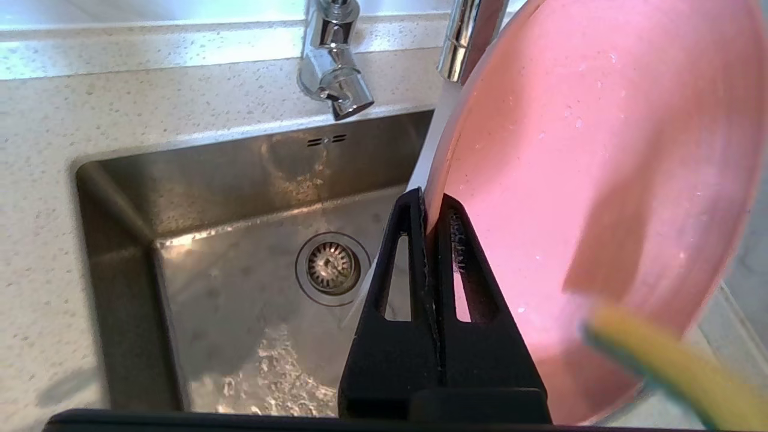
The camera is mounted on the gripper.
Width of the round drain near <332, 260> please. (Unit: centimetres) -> A grasp on the round drain near <332, 260> requires a jaw opening of about 10.6 centimetres.
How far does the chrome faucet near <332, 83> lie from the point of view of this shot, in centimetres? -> In camera coordinates, the chrome faucet near <332, 83> has a depth of 39.1 centimetres.
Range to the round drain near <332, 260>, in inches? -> In camera coordinates, the round drain near <332, 260> has a depth of 24.4 inches.
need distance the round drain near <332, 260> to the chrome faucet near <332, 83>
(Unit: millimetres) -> The estimated distance from the chrome faucet near <332, 83> to the round drain near <332, 260> is 306 millimetres.
